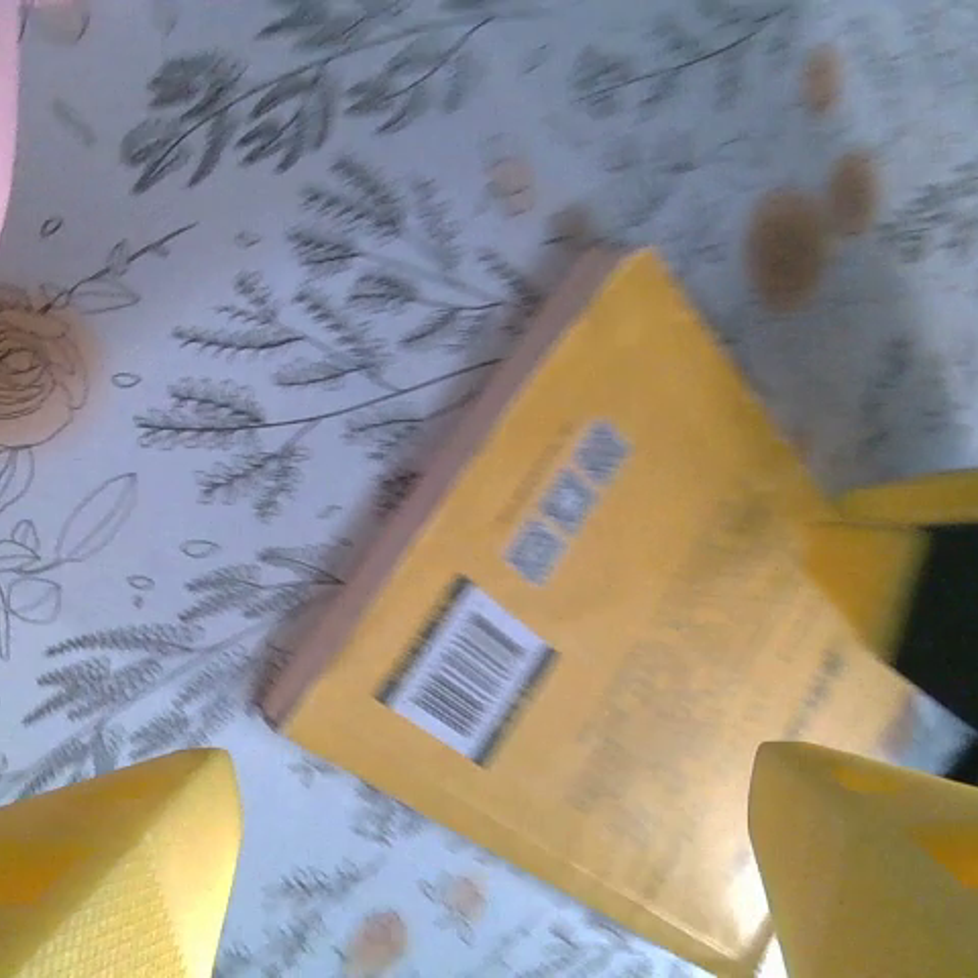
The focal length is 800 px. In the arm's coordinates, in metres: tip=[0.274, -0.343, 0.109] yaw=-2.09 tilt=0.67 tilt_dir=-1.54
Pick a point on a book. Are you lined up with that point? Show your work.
Book: at (561, 653)
Going straight down, the gripper lands at: (248, 608)
Gap right in the picture ≈ 0.075 m
Gap up in the picture ≈ -0.020 m
Picture right, in the arm's axes = (cos(yaw), sin(yaw)) = (cos(-2.09), sin(-2.09)) = (-0.496, -0.868)
Picture up, in the arm's axes = (-sin(yaw), cos(yaw)) = (0.868, -0.496)
Move = gap right × picture right + gap up × picture up = 0.075 × (-0.496, -0.868) + (-0.020) × (0.868, -0.496) = (-0.055, -0.055) m
New position = tip + move = (0.274, -0.343) + (-0.055, -0.055) = (0.219, -0.398) m
Distance to move = √((-0.055)² + (-0.055)²) = 0.078 m
Lined up (within 0.02 m)? 0.078 ≥ 0.02, so no
